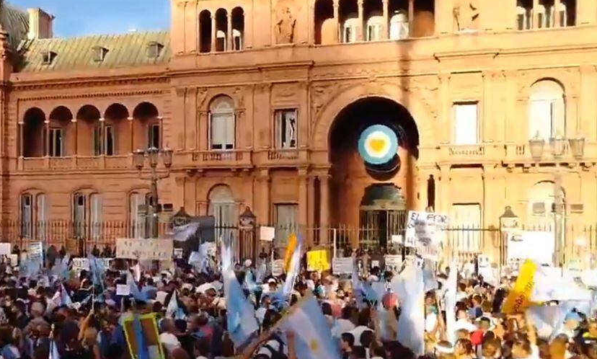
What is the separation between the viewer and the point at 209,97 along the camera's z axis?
38.6m

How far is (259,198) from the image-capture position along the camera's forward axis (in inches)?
1469

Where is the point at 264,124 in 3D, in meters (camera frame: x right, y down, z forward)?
(-1.66, -2.68, 37.22)

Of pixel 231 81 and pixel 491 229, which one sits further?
pixel 231 81

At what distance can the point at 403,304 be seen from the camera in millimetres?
11526

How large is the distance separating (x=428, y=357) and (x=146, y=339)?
11.0ft

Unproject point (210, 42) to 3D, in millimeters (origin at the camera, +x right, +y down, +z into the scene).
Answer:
(-4546, -7092, 39651)

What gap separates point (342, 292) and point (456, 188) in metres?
18.7

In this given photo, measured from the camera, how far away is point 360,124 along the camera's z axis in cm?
3893

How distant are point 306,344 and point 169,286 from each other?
362 inches

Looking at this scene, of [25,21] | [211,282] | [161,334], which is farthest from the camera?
[25,21]

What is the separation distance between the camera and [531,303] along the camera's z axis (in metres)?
13.0

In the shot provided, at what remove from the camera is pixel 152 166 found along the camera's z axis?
27.9 m

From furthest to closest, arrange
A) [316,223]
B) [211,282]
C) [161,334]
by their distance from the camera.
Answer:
[316,223], [211,282], [161,334]

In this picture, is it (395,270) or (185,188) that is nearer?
(395,270)

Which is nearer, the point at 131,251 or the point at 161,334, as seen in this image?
the point at 161,334

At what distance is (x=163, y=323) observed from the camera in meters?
11.0

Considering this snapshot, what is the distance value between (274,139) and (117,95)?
10387mm

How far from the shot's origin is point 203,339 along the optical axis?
1046 centimetres

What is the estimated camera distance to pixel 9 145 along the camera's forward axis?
4312 cm

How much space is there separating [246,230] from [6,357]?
25348mm

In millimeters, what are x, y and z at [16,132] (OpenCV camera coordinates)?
(-16123, -2697, 43226)

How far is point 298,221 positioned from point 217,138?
617cm
